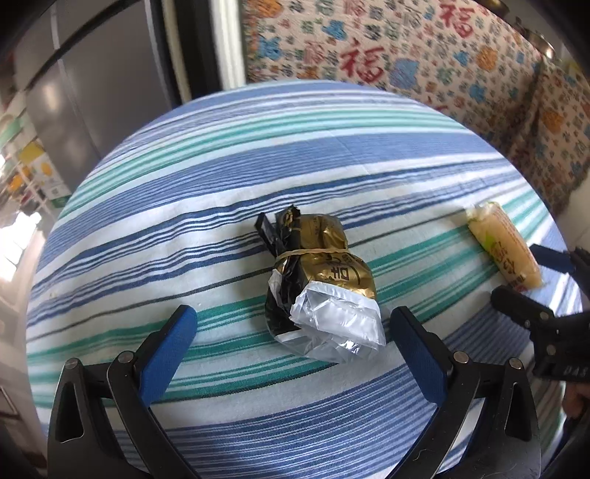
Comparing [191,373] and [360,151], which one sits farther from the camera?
[360,151]

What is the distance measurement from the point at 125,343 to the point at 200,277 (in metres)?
0.060

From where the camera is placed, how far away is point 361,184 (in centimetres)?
16.2

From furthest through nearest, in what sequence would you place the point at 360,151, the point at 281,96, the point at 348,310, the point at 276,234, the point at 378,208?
the point at 281,96, the point at 360,151, the point at 378,208, the point at 276,234, the point at 348,310

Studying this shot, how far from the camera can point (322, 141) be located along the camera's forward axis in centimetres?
19.7

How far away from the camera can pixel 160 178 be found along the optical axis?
16.8 centimetres

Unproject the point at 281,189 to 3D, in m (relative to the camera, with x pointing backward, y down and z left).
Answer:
(-0.157, -0.039, 0.008)

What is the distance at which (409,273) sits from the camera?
0.119 meters

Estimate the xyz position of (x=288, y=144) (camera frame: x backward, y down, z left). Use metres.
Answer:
(-0.192, -0.089, 0.004)

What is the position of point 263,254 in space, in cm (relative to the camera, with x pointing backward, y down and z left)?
(-12.6, 0.6, 1.6)

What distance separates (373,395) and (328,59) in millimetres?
634

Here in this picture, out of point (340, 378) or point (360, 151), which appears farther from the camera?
point (360, 151)

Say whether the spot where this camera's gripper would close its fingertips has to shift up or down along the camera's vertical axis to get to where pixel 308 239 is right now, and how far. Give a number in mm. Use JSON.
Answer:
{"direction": "up", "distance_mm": 37}

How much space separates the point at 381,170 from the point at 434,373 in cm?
16.0

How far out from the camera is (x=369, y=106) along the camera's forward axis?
0.872 feet

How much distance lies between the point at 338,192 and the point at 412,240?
0.061m

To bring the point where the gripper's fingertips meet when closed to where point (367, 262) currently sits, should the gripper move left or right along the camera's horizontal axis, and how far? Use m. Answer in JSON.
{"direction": "right", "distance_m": 0.042}

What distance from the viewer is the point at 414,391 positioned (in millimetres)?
82

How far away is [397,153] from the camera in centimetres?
19.3

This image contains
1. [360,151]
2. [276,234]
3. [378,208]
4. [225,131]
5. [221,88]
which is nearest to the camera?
[276,234]

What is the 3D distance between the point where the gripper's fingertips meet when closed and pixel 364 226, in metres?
0.065

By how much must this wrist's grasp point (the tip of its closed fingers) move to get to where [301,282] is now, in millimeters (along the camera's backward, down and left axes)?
(45, -20, -3)

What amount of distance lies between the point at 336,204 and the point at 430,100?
0.630 m

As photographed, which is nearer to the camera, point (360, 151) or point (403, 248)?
point (403, 248)

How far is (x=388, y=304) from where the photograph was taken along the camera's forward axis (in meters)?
0.109

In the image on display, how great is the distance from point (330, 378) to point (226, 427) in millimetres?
53

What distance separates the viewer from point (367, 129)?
218mm
